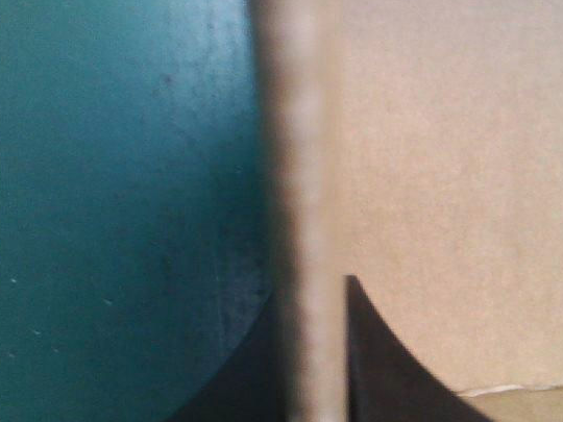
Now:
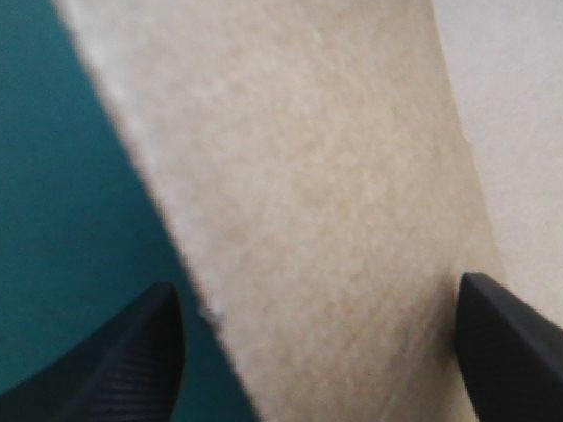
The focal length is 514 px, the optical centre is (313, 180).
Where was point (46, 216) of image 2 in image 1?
[50, 134]
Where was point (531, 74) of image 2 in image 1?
[475, 99]
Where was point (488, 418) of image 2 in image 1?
on the gripper
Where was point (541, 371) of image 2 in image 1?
on the gripper
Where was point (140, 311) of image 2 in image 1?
on the gripper
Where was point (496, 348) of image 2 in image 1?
on the gripper
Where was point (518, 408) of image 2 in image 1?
on the gripper
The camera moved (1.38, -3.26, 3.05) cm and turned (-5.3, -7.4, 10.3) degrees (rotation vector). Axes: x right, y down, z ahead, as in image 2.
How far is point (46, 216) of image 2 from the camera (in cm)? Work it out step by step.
In image 1: (50, 134)
Lens distortion: small
Without the rotation = (50, 134) rotated by (5.3, 7.4, -10.3) degrees = (119, 130)
Shift in y = 130 - 216 = -86 px
Pixels from centre = 130 - 180 = -50 px
Depth = (focal length * move down - pixels from centre * move ahead) / shift = (514 * (-3.26) - (-50) * 3.05) / (-86) = (-1675.64 - (-152.5)) / (-86) = -1523.14 / (-86) = 17.7 cm
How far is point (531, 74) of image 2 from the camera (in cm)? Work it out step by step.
In image 1: (475, 99)
Lens distortion: small
Without the rotation = (475, 99) rotated by (5.3, 7.4, -10.3) degrees = (533, 8)
Shift in y = 8 - 74 = -66 px
Pixels from centre = 8 - 180 = -172 px
Depth = (focal length * move down - pixels from centre * move ahead) / shift = (514 * (-3.26) - (-172) * 3.05) / (-66) = (-1675.64 - (-524.6)) / (-66) = -1151.04 / (-66) = 17.4 cm
